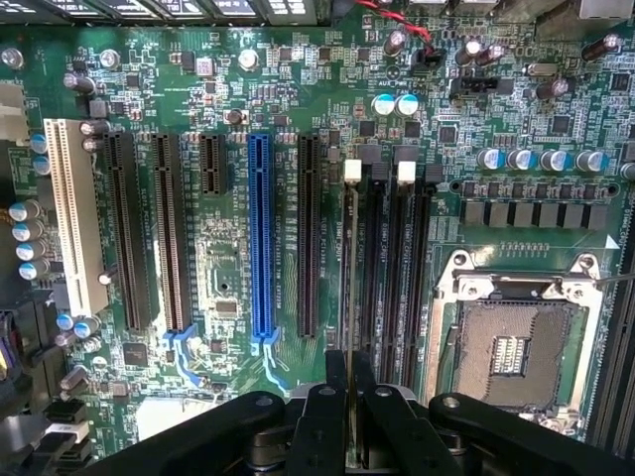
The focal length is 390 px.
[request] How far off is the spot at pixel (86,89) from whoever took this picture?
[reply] 16.2 cm
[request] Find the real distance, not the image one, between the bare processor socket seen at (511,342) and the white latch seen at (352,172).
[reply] 11.2 cm
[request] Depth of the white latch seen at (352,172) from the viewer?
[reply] 15.0 cm
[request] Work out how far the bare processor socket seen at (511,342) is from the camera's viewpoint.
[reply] 18.2 cm
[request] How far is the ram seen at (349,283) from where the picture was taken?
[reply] 17.9 cm
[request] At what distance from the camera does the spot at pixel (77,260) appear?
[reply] 16.8 cm
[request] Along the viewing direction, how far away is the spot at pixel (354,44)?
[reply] 15.6 cm
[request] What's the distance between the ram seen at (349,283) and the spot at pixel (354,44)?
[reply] 10.1 cm
